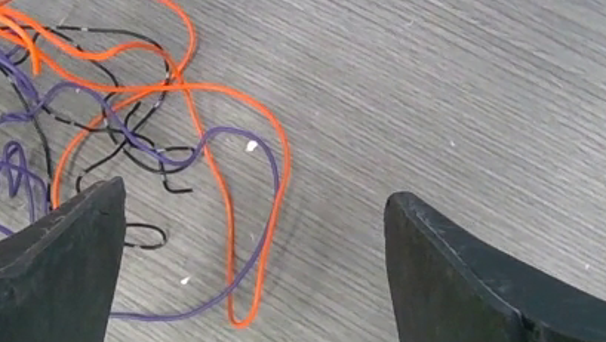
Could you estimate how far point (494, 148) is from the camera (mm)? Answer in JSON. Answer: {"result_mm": 264}
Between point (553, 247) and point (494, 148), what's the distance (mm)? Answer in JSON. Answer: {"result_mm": 45}
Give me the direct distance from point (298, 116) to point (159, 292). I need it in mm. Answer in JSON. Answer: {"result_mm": 93}
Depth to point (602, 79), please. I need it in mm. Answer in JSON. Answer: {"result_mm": 265}
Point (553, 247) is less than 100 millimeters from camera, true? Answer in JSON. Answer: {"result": false}
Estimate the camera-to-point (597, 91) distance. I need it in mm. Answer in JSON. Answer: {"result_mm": 265}
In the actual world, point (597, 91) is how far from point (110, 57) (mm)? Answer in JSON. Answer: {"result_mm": 205}
